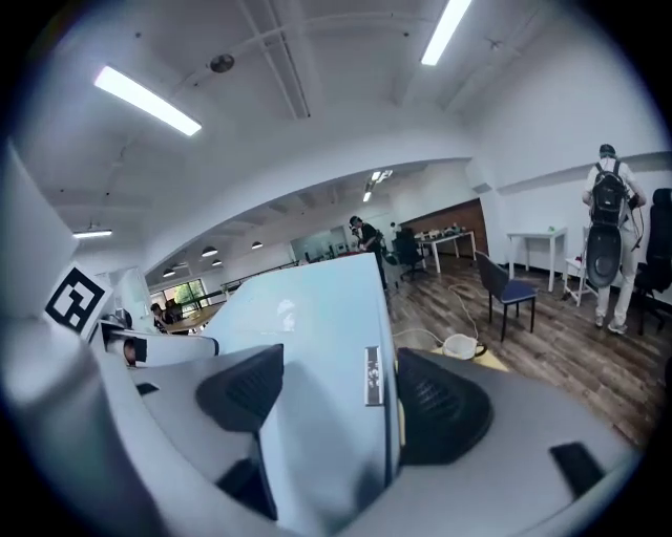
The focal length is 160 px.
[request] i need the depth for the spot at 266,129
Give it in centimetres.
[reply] ~213 centimetres
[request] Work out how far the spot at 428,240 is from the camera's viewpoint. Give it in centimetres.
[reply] ~346 centimetres
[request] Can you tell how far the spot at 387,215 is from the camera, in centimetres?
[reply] ~669 centimetres
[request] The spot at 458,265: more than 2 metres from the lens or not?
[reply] Yes
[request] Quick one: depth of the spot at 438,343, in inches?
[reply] ~55 inches
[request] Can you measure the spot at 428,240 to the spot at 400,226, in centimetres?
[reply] ~354 centimetres
